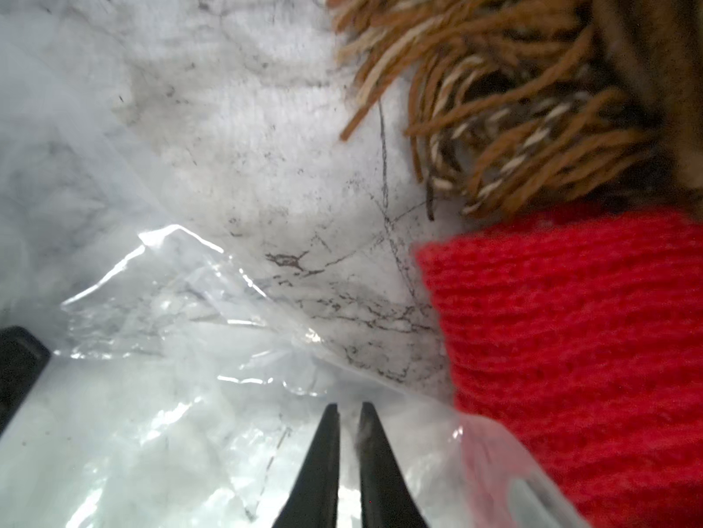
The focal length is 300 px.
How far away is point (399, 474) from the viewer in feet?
0.210

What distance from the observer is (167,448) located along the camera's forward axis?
113 mm

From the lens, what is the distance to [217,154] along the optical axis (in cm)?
12.1

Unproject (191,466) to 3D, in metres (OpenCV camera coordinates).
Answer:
(-0.060, 0.071, 0.113)

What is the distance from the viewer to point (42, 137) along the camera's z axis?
126 millimetres

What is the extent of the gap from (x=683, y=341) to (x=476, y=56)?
93mm

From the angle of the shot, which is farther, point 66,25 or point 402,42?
point 66,25

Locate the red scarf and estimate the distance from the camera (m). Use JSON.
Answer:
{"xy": [601, 342], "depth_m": 0.077}

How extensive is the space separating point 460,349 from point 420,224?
1.84 inches

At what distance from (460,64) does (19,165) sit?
0.180 m

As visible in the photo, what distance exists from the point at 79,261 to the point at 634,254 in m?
0.189

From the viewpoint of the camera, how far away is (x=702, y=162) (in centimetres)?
6.5

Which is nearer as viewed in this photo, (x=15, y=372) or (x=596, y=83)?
(x=596, y=83)

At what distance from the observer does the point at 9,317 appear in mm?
120

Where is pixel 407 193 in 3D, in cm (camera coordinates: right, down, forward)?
(2.2, -2.6, 11.6)

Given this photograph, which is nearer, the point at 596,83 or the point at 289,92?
the point at 596,83

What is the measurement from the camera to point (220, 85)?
124 millimetres

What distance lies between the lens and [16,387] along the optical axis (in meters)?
0.111
